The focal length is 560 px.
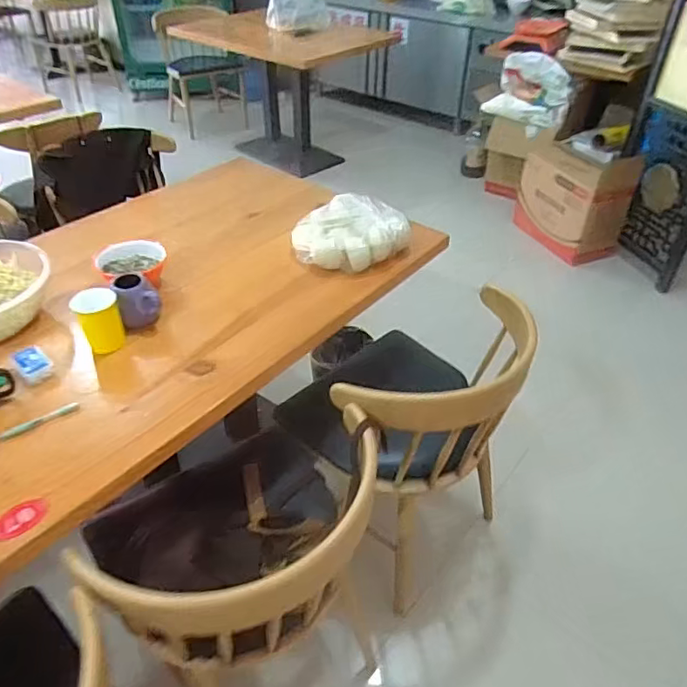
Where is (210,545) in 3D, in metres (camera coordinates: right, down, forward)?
(-0.254, 0.386, 1.079)

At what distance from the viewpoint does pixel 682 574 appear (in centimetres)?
157.7

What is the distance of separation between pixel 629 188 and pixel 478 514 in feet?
5.669

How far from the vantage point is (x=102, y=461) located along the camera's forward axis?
0.922m

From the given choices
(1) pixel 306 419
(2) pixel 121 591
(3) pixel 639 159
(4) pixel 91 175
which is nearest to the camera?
(2) pixel 121 591

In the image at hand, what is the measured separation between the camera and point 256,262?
1.385 meters

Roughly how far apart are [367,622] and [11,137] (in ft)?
6.556

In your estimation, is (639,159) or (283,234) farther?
(639,159)

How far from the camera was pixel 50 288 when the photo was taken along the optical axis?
1.213 meters

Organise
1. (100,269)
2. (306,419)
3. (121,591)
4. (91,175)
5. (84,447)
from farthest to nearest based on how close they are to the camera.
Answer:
1. (91,175)
2. (306,419)
3. (100,269)
4. (84,447)
5. (121,591)

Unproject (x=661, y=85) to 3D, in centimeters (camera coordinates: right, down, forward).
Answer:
(132.3, -107.6, 234.9)

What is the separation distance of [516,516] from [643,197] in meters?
1.726

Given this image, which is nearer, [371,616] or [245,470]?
[245,470]

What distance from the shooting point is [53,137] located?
82.84 inches

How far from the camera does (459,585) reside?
154.8 centimetres

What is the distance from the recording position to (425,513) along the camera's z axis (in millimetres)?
1589

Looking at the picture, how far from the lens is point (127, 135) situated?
205.1 cm

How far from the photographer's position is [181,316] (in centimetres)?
119.6

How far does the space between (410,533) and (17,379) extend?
41.24 inches

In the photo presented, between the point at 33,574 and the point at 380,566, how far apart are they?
0.826m

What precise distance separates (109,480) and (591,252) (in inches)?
95.81

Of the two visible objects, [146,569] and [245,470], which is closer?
[146,569]

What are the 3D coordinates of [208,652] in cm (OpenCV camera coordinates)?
(-23.3, 53.4, 97.4)
